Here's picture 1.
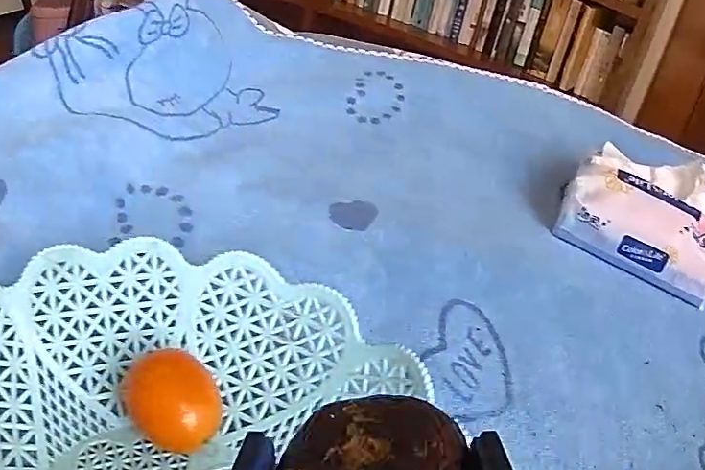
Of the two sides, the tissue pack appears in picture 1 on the right.
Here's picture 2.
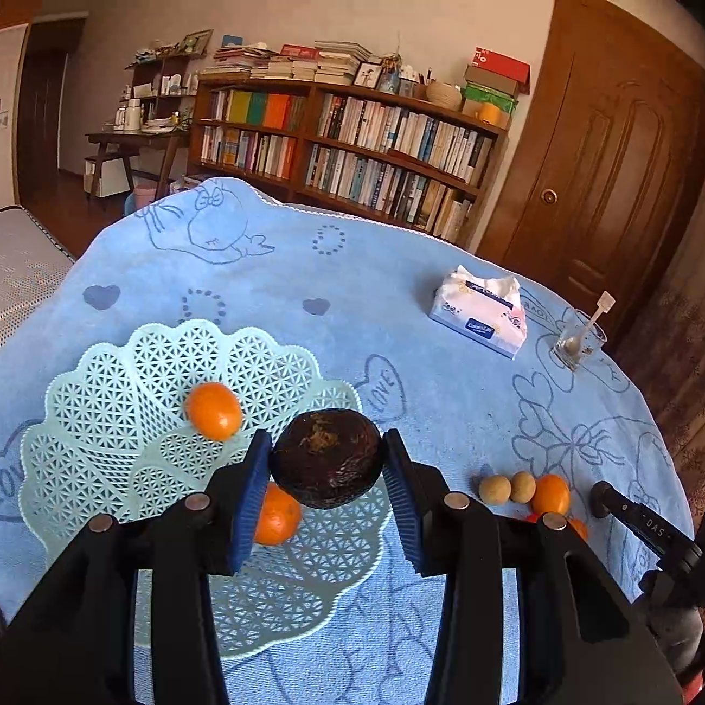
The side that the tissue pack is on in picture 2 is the right.
